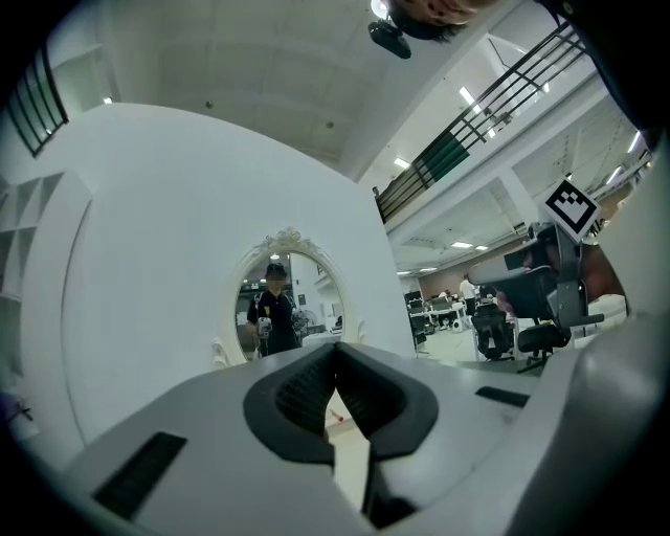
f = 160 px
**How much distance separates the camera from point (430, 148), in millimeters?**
I'd estimate 2620 mm.

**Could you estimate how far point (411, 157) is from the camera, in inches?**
Looks like 132.2 in.

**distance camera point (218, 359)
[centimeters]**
It's about 43.8 cm away.

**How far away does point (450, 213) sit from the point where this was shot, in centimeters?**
268.9 cm.

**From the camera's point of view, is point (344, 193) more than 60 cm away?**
yes

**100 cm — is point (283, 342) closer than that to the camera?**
yes

